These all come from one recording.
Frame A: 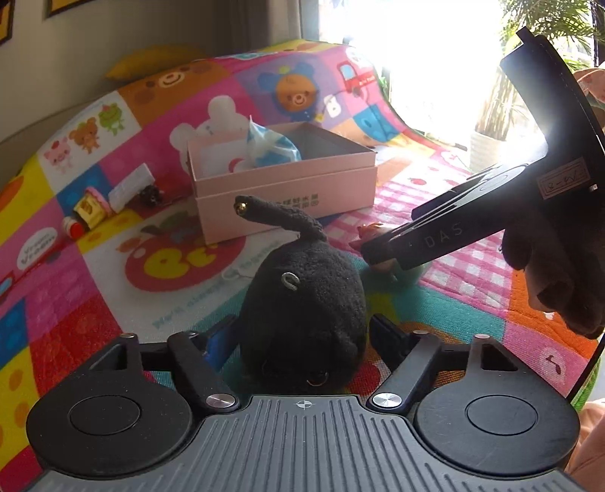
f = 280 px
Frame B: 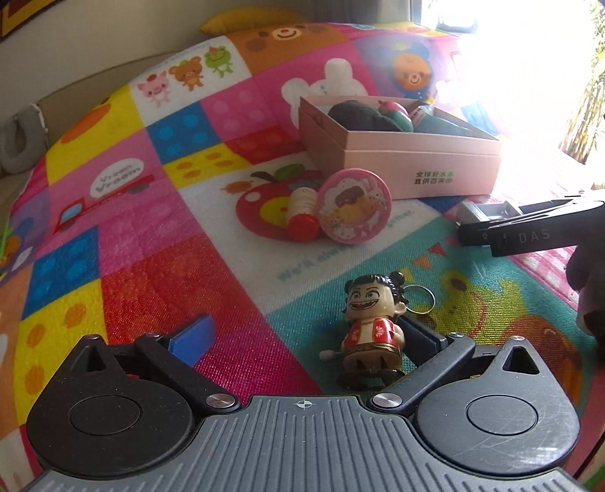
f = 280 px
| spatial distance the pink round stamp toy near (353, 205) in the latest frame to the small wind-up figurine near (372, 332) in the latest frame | 11 centimeters. |
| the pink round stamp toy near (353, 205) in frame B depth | 20 centimeters. |
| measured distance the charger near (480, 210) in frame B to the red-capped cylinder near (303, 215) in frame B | 17 centimeters. |
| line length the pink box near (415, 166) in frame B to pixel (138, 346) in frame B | 25 centimeters. |
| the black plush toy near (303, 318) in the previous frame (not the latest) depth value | 11 centimeters. |
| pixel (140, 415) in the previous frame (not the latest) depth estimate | 5 centimeters. |
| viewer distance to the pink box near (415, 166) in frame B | 24 centimeters. |
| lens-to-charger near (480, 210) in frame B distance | 22 centimeters. |
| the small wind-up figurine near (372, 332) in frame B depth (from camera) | 12 centimeters. |
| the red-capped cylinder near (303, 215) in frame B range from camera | 20 centimeters. |
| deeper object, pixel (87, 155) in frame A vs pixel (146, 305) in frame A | Pixel (87, 155) in frame A. |
